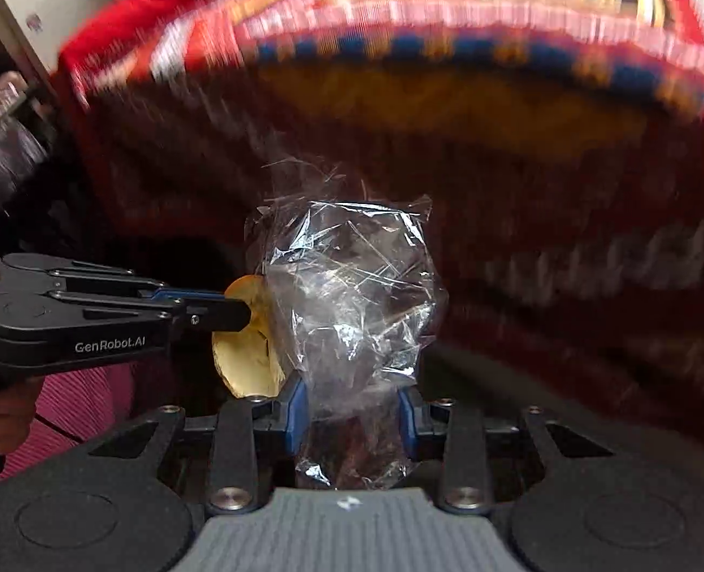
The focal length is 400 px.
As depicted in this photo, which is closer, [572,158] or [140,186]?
[572,158]

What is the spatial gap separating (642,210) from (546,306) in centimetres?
9.1

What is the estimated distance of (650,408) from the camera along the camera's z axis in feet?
0.648

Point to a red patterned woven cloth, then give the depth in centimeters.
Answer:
(517, 130), 14.5 centimeters

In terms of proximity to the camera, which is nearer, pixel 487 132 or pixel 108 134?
pixel 487 132

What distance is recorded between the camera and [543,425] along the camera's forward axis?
0.078m

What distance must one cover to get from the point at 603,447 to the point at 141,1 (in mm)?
652

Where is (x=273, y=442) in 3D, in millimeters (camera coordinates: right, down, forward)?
(-18, 37, 89)

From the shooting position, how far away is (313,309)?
0.484ft

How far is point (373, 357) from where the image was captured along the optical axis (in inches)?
5.28

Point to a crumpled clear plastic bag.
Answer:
[355,298]

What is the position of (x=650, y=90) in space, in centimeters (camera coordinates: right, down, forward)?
(10.5, -6.9, 10.1)

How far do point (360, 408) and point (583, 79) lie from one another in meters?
0.141

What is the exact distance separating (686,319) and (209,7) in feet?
2.052

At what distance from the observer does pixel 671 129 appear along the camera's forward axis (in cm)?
9.8

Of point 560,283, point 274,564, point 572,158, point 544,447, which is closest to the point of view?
point 274,564

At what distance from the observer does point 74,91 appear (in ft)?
1.240

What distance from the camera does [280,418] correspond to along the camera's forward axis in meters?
0.094

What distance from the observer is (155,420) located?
0.078 m
